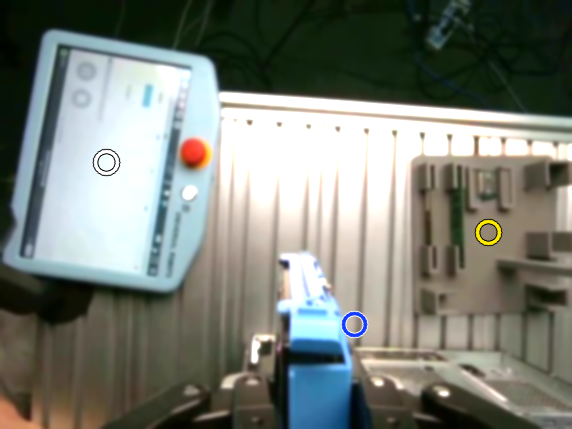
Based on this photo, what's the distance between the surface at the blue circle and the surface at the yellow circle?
223mm
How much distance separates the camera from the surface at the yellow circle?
480mm
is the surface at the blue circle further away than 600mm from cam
nope
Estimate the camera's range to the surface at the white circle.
428mm
